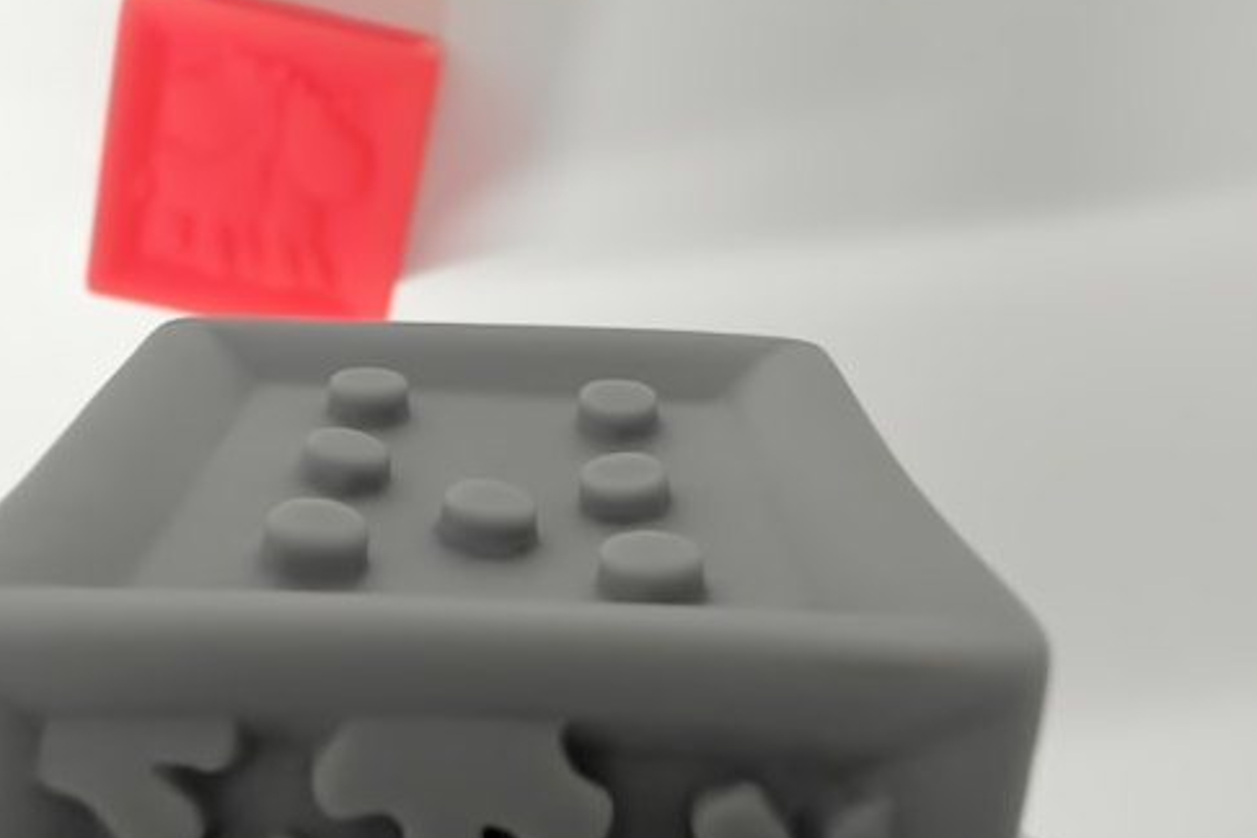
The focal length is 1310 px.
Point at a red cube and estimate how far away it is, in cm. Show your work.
Position in the image: (267, 120)
Edges: (107, 129), (415, 187)
Apparent span = √((415 − 107)² + (187 − 129)²) = 313 px
Real span ≈ 5.4 cm
Distance = focal length × real span / apparent span = 1310 × 5.4 / 313 = 22.6 cm
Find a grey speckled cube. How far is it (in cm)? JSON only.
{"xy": [389, 660], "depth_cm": 6.9}
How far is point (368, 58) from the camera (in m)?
0.224
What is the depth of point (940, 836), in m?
0.072
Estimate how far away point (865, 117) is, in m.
0.276
